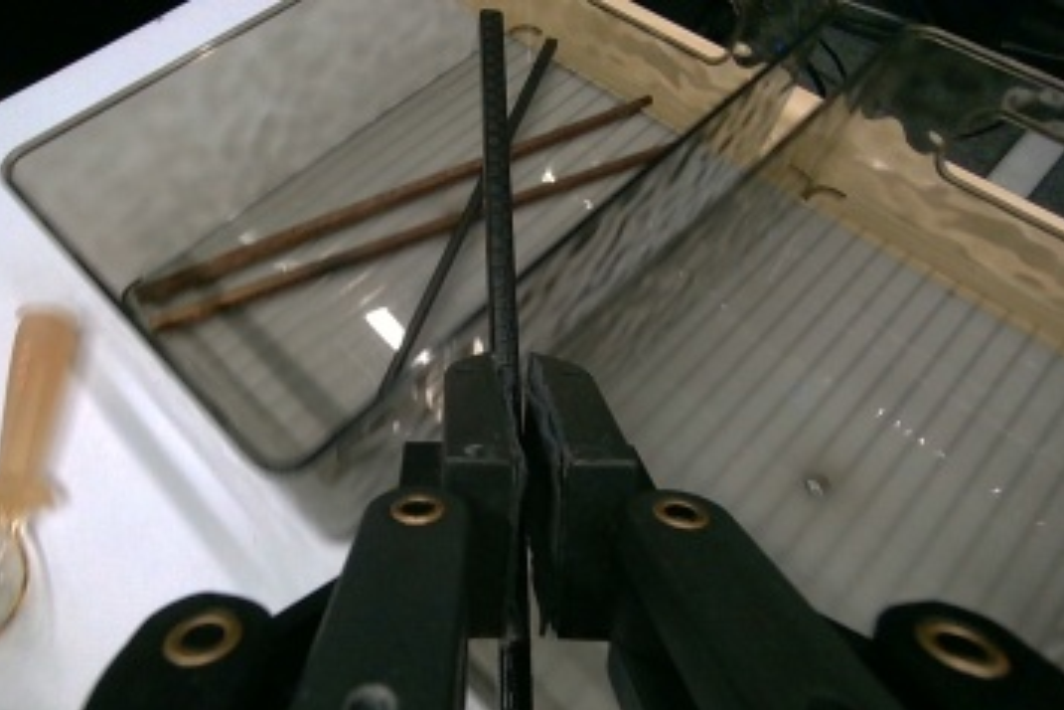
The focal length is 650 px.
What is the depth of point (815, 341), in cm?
24.8
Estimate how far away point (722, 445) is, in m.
0.23
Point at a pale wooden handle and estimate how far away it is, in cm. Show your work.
Location: (13, 493)
Edges: (10, 513), (60, 314)
Size in the image = √((60 − 10)² + (513 − 314)²) = 205 px
Real size ≈ 7.8 cm
Distance from the camera = focal length × real size ÷ size in the image = 650 × 7.8 ÷ 205 = 24.7 cm
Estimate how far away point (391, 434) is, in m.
0.17
